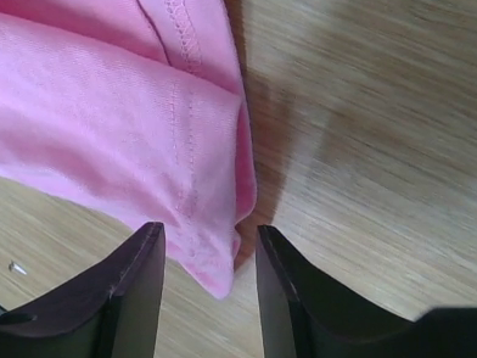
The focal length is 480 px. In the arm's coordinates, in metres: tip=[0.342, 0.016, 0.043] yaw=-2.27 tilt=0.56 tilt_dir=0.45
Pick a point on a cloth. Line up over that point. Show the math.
Cloth: pixel (32, 33)
Going straight down, the gripper lands at: (238, 196)
Error right in the picture ≈ -0.078 m
Error up in the picture ≈ 0.044 m
Picture right, in the arm's axes = (cos(yaw), sin(yaw)) = (cos(-2.27), sin(-2.27)) = (-0.644, -0.765)
Picture up, in the arm's axes = (-sin(yaw), cos(yaw)) = (0.765, -0.644)
Move = error right · picture right + error up · picture up = -0.078 · (-0.644, -0.765) + 0.044 · (0.765, -0.644) = (0.084, 0.031) m
New position = tip + move = (0.342, 0.016) + (0.084, 0.031) = (0.426, 0.047) m
Distance to move = √(0.084² + 0.031²) = 0.090 m
Lined up already (within 0.02 m)? 0.090 ≥ 0.02, so no
